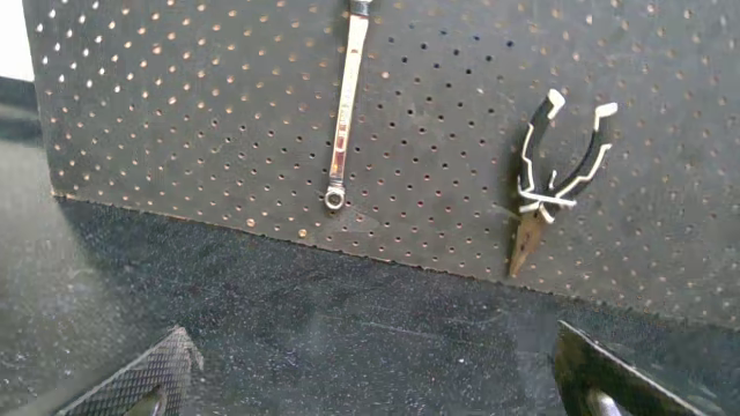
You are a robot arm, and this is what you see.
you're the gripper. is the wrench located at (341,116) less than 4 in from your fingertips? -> no
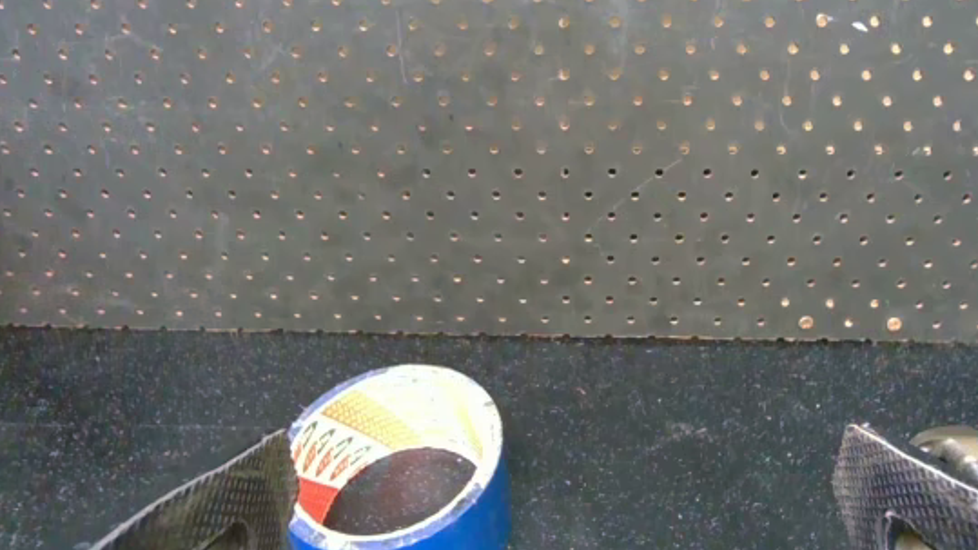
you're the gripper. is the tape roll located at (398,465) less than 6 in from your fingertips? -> no
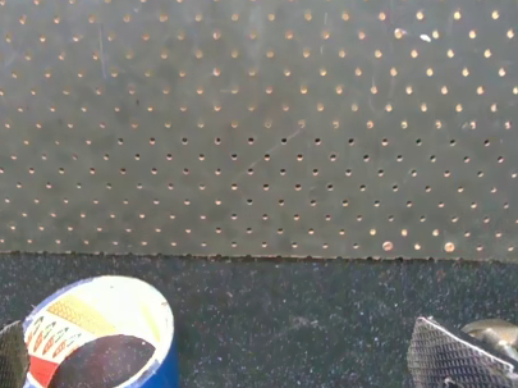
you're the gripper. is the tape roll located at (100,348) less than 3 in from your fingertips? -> no
